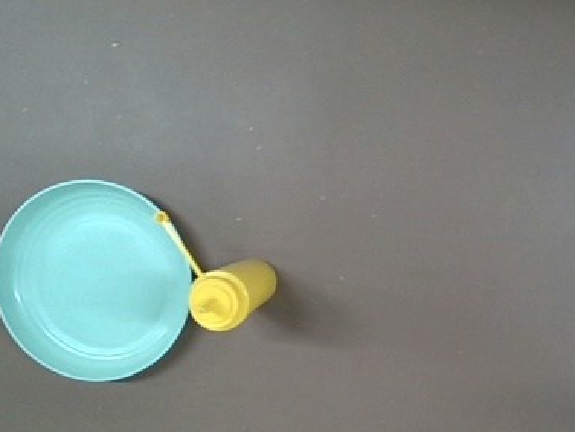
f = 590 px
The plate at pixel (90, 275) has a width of 18 cm.
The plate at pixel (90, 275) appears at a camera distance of 59 cm.
